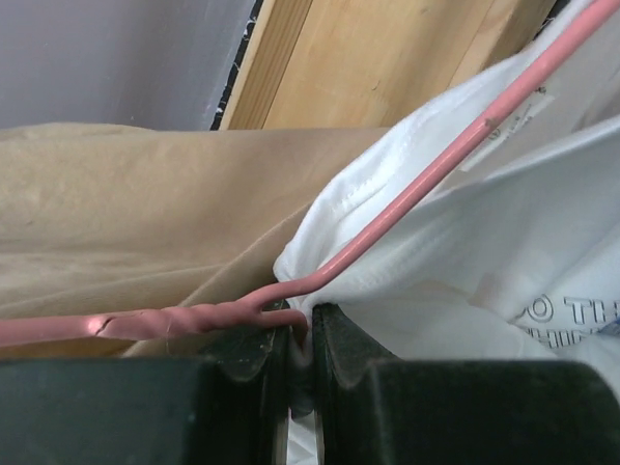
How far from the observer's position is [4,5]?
14.23 inches

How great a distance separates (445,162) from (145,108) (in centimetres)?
47.3

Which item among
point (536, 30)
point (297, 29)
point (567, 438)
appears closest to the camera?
point (567, 438)

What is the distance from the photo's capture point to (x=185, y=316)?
100mm

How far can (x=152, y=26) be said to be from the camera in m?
0.447

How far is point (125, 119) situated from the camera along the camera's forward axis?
0.491 metres

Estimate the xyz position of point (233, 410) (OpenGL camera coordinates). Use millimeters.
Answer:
(-8, -18, -42)

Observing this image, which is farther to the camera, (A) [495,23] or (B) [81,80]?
(B) [81,80]

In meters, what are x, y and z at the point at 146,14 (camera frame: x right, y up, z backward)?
(-0.177, 0.236, -0.436)

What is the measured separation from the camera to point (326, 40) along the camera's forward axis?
407 millimetres

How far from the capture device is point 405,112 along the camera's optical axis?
0.354m

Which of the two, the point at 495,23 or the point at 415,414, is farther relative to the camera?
the point at 495,23

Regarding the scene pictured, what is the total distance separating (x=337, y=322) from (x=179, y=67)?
1.582 ft

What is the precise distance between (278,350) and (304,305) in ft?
0.115

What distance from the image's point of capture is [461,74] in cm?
27.8

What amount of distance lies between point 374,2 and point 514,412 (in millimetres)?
409

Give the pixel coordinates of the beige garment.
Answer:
[138, 222]

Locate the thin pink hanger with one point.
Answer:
(418, 186)

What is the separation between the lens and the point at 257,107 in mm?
447
